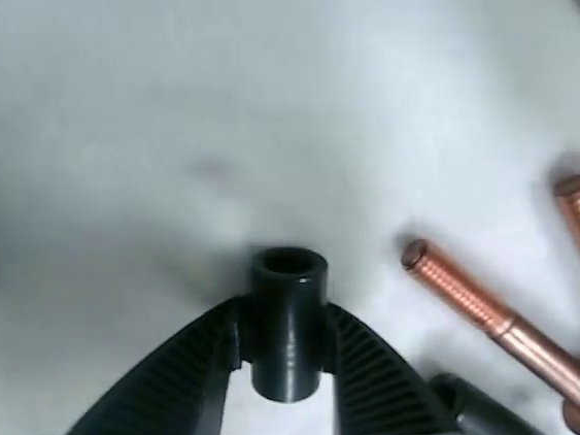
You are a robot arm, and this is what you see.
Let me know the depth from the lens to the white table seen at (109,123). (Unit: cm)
9.8

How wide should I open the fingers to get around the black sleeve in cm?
1.7

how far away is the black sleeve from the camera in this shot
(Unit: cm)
11.2

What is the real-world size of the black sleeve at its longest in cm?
4.1

